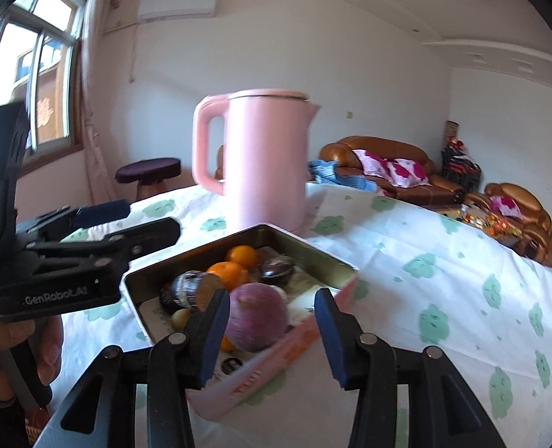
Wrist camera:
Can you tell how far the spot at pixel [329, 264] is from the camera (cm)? 25.2 cm
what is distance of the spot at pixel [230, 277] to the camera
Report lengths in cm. 22.1 cm
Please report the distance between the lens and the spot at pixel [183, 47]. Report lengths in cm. 170.6 cm
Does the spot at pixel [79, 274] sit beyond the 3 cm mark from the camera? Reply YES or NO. YES
